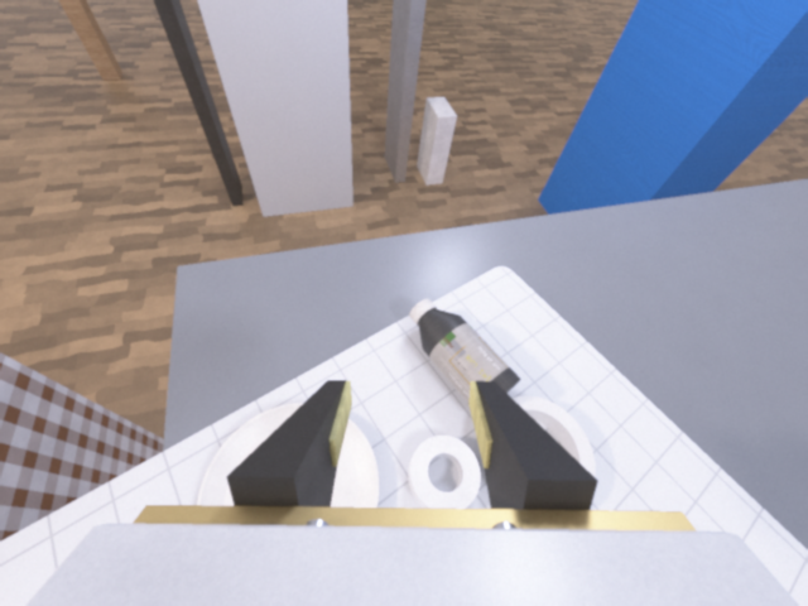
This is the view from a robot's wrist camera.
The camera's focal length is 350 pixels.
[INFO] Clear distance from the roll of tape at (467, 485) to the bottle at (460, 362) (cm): 3.0
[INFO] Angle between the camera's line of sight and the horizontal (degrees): 55
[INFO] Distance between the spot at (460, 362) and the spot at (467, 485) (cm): 10.6
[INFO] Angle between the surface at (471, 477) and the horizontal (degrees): 0
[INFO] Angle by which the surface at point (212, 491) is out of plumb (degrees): 57
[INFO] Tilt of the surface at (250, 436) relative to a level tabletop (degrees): 31
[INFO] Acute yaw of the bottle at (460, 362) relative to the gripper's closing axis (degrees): 52
